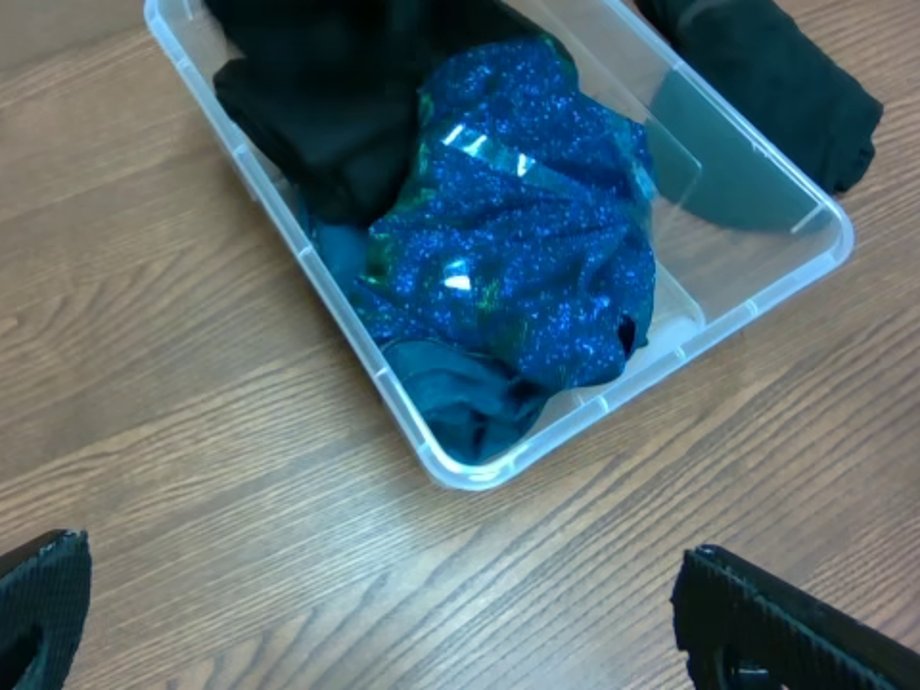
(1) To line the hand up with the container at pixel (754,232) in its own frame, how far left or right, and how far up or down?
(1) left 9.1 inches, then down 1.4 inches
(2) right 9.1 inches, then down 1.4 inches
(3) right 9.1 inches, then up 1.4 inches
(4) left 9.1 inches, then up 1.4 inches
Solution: 2
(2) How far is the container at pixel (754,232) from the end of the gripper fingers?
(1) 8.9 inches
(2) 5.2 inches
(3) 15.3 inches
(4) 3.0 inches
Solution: 3
